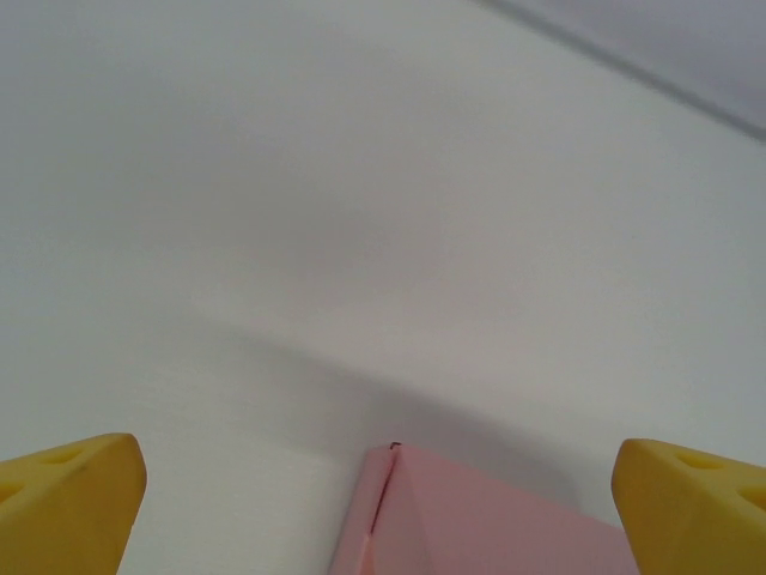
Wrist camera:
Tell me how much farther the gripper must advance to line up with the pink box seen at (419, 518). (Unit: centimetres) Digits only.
8.6
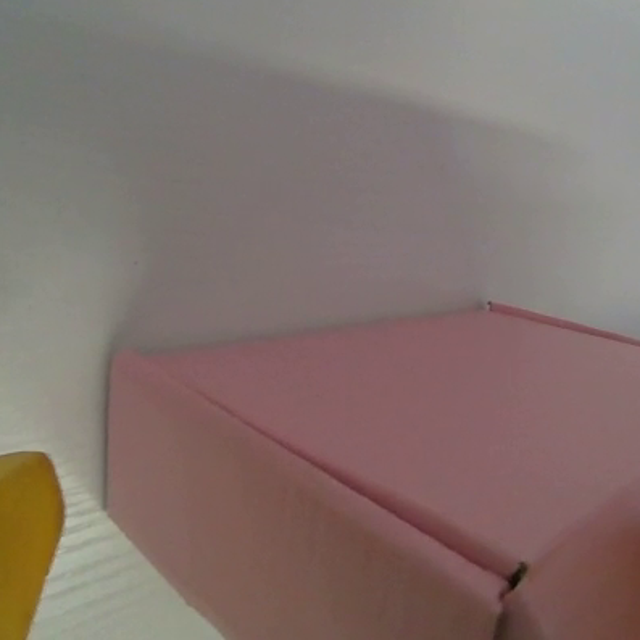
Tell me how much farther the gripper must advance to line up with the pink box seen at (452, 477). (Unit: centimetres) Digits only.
0.6
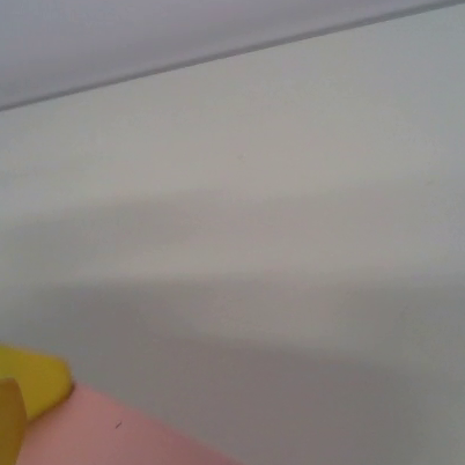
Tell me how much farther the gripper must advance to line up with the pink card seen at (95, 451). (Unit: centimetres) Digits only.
4.5
